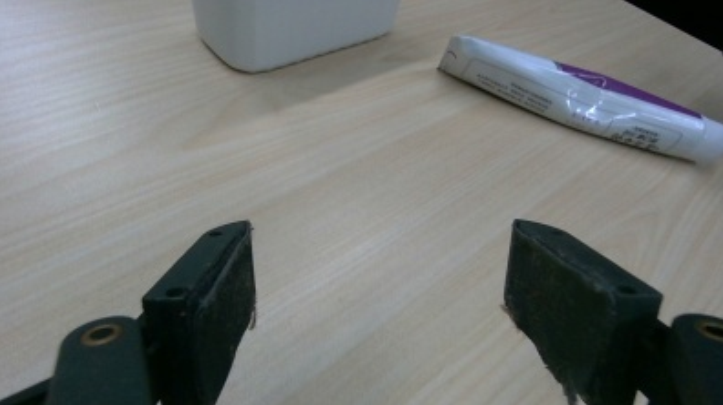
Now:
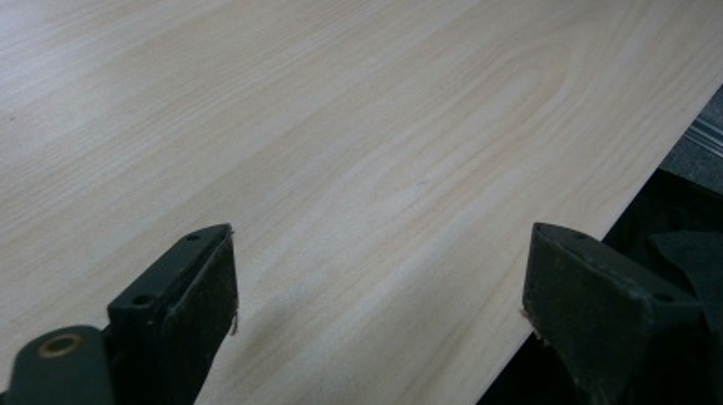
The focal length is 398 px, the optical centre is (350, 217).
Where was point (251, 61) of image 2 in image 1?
[313, 258]
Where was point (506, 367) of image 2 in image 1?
out of view
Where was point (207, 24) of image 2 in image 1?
[274, 210]
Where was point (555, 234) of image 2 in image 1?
on the gripper
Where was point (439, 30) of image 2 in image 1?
[485, 242]
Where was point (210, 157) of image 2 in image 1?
[270, 373]
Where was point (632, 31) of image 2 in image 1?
[654, 263]
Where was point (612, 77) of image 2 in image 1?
hidden
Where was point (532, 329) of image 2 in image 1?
on the gripper
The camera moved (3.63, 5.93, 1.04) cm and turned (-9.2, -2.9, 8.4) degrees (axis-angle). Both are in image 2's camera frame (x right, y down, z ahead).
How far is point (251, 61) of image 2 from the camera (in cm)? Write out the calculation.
Same point in image 1: (313, 258)
Lens distortion: small
Corrected for the turn = (313, 258) rotated by (9.2, 2.9, -8.4) degrees = (335, 198)
Shift in y = 198 - 61 = 137 px
Pixels from centre = 198 - 217 = -19 px
Depth = (focal length * move down - pixels from centre * move ahead) / shift = (398 * 5.93 - (-19) * 1.04) / 137 = (2360.14 - (-19.76)) / 137 = 2379.9 / 137 = 17.4 cm
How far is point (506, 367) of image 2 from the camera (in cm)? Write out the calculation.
Same point in image 1: out of view, so can't triangulate
Estimated depth ~ 11.7 cm
